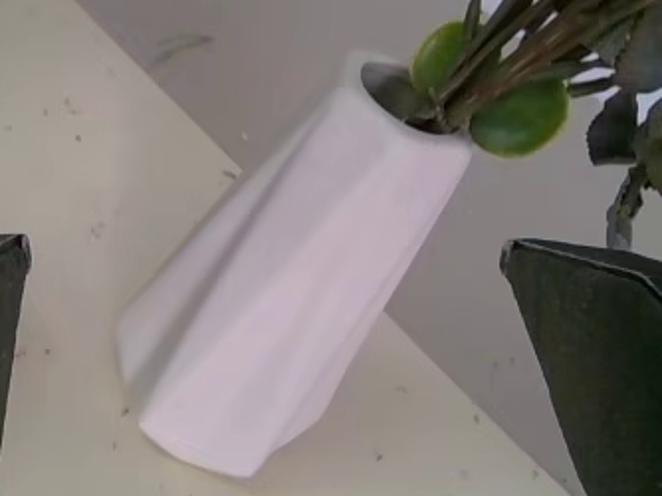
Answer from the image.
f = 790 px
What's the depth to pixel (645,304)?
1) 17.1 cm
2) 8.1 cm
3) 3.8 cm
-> 2)
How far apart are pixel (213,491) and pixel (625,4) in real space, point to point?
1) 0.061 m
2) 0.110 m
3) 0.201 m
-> 3)
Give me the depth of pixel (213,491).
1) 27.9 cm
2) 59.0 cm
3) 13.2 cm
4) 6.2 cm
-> 1)
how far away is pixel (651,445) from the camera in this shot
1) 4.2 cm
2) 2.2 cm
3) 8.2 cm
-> 3)
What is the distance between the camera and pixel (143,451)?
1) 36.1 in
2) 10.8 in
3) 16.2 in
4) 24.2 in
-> 2)
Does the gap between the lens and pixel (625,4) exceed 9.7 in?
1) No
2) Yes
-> 1)
